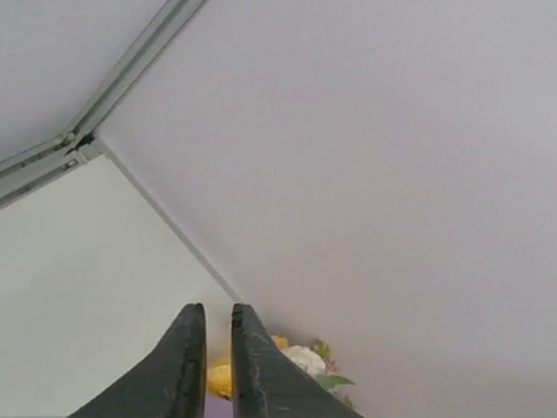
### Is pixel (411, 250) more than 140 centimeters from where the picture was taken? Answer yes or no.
no

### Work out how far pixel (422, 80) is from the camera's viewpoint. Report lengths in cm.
70 centimeters

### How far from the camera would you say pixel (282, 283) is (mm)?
861 millimeters

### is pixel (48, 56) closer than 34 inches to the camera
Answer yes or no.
yes

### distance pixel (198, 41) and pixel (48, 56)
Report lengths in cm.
23 centimeters

